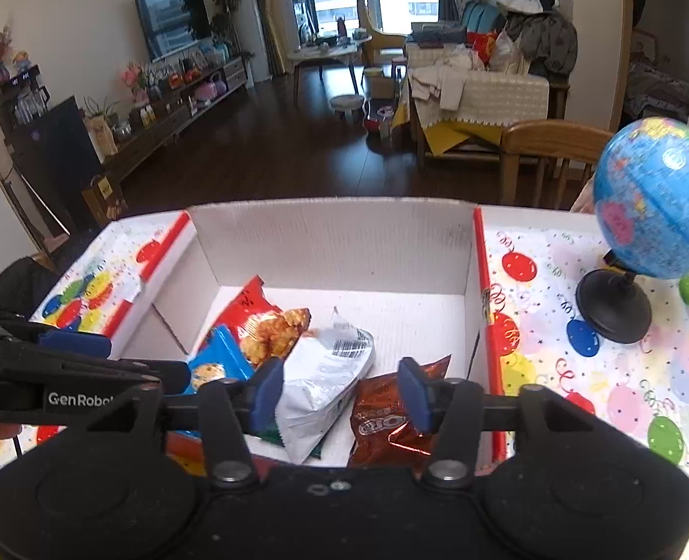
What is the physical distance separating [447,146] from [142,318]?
1.829 meters

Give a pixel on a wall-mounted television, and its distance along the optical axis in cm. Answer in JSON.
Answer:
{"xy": [172, 20], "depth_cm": 265.8}

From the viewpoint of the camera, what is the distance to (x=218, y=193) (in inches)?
83.14

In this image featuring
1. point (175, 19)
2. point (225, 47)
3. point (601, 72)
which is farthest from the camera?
point (225, 47)

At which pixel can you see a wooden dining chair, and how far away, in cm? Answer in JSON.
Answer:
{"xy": [546, 151], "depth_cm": 62.5}

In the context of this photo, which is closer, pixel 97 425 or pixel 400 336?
pixel 97 425

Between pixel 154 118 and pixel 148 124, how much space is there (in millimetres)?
102

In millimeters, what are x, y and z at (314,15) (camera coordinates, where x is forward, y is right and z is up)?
(3767, -379, 3365)

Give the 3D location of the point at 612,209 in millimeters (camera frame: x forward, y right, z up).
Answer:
(228, 211, 55)

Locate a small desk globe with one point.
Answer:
[659,201]

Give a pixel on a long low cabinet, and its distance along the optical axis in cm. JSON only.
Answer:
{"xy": [186, 107], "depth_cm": 284.9}

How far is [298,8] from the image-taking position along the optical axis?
12.058 ft

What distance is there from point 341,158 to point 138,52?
2.221 meters

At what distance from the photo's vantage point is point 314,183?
6.688 feet

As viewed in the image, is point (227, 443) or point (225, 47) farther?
point (225, 47)

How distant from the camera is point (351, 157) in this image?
2203mm

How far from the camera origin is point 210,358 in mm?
259

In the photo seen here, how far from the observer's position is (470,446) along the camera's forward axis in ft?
0.210

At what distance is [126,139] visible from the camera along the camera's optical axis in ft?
7.451

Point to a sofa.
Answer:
(484, 18)

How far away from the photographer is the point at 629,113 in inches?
83.40

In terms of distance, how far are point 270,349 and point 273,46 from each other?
4.737 meters
